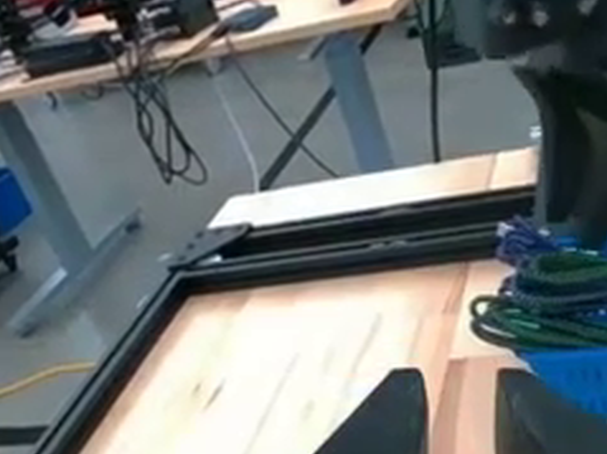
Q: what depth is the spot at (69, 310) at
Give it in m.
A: roughly 2.8 metres
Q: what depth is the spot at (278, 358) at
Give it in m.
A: roughly 0.6 metres
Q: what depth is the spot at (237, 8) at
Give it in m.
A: roughly 2.2 metres
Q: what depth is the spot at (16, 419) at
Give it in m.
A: roughly 2.3 metres
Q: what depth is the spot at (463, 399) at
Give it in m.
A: roughly 0.5 metres
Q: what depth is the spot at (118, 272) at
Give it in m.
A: roughly 3.0 metres
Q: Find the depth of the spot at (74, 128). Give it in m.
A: roughly 4.5 metres
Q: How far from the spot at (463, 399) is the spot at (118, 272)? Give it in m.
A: roughly 2.6 metres
